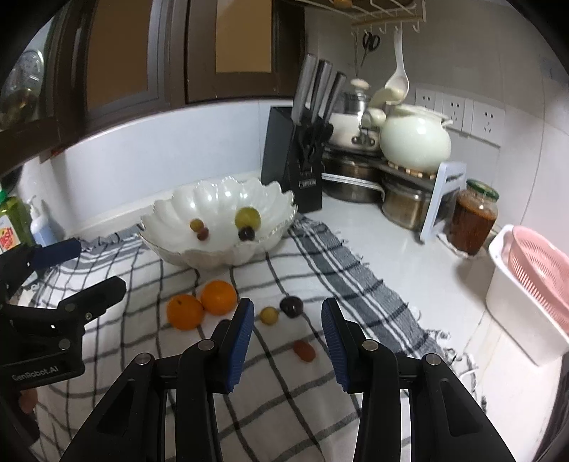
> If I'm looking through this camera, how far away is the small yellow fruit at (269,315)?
Roughly 24.5 centimetres from the viewpoint.
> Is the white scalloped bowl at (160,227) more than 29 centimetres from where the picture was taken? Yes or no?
Yes
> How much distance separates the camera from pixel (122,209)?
42.5 centimetres from the camera.
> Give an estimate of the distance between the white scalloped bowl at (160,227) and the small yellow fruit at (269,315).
Straight line: 28.4 centimetres.
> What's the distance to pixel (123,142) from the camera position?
It's roughly 35.4 centimetres from the lens.
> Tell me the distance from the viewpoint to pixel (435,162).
Roughly 33.0 centimetres from the viewpoint.
